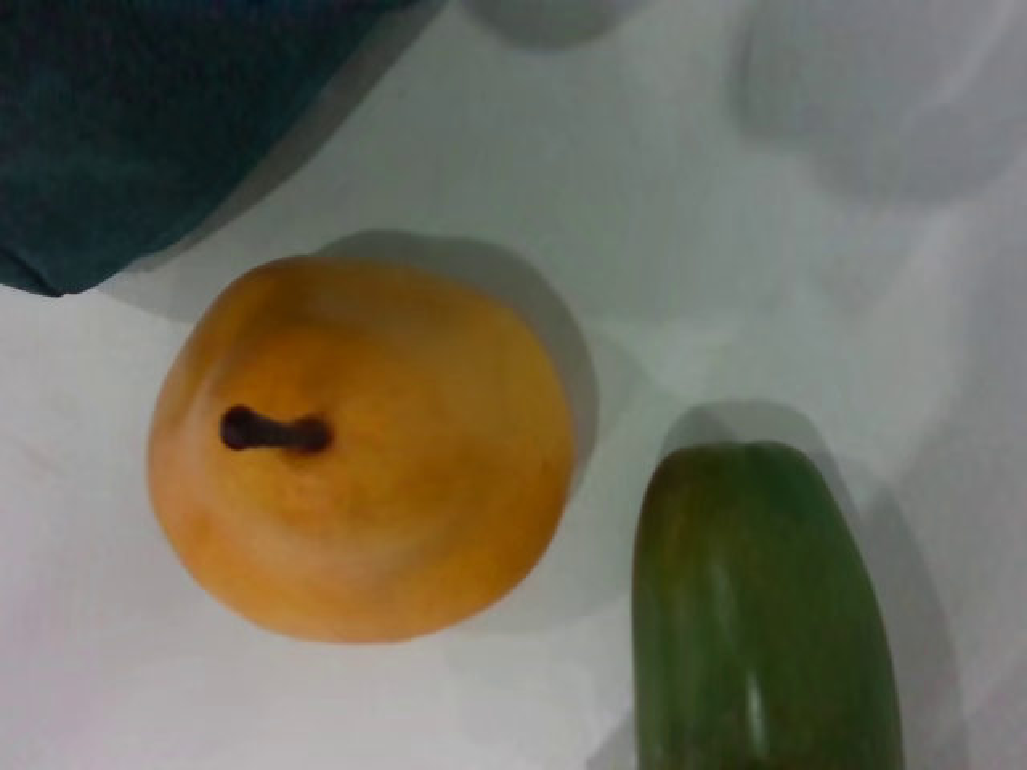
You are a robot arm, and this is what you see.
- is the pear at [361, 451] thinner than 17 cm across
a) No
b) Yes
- b
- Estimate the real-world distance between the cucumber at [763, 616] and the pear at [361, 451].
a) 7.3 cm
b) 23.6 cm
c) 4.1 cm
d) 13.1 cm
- a
